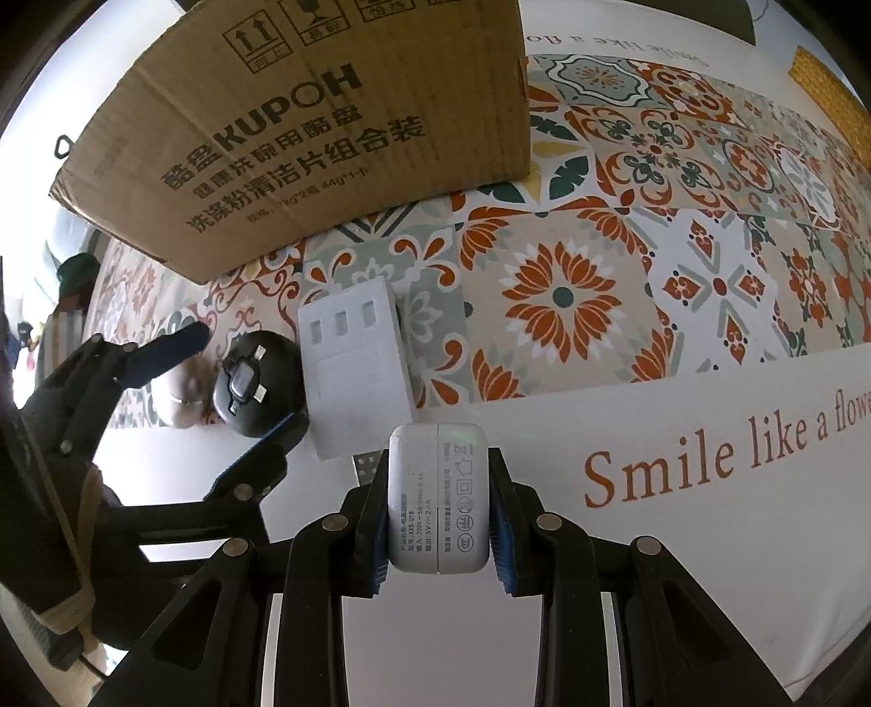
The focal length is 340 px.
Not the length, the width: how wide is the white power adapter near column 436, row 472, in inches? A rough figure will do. 1 in
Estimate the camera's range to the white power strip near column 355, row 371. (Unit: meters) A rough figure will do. 0.14 m
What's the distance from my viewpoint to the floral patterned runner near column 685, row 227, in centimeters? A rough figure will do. 13 cm
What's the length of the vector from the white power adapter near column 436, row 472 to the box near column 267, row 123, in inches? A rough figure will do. 6 in
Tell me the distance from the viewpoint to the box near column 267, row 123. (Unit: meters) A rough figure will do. 0.09 m
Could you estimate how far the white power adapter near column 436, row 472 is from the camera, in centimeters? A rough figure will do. 9 cm
